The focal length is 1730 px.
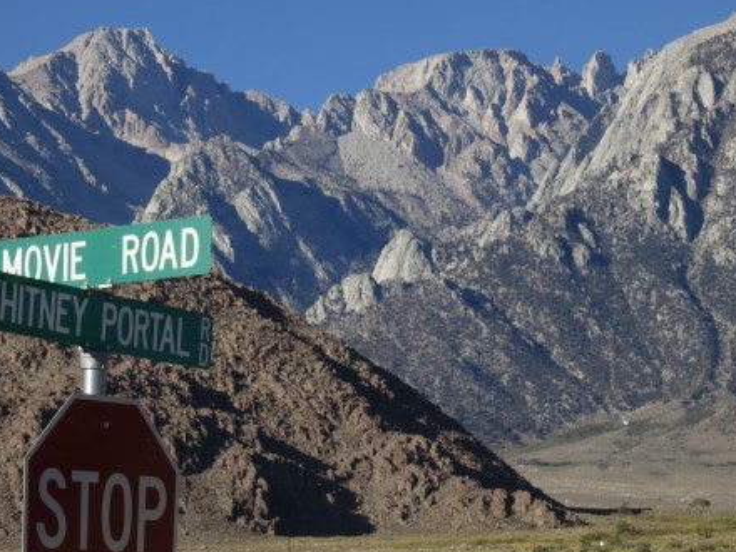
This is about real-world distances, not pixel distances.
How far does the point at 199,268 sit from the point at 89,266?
64 centimetres

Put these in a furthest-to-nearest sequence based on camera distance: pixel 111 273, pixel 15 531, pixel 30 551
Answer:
pixel 15 531 > pixel 111 273 > pixel 30 551

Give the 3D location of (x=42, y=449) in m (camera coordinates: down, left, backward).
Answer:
(0.86, 1.61, -8.53)

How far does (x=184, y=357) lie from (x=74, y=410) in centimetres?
147

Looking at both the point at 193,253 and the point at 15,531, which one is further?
the point at 15,531

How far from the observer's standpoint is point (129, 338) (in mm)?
9638

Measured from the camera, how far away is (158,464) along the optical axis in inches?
357

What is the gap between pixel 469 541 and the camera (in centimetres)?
7883

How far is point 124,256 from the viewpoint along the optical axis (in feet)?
32.7

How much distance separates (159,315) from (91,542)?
1665 millimetres

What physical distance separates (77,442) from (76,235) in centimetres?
176

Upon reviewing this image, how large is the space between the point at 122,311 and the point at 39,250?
90 cm

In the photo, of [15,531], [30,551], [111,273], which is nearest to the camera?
[30,551]

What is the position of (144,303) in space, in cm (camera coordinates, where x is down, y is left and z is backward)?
(15, 124, -963)

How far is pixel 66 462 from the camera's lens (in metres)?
8.67

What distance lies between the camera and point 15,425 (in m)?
79.0

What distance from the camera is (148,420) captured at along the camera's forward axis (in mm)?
9100

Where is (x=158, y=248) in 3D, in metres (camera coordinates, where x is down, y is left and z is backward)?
(-0.16, 1.22, -10.05)

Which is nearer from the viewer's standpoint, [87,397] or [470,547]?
[87,397]

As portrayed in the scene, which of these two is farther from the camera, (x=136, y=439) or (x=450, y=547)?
(x=450, y=547)

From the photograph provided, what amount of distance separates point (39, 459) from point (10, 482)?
69.8 m

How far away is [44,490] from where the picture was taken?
8.55m

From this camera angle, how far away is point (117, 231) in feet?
32.8
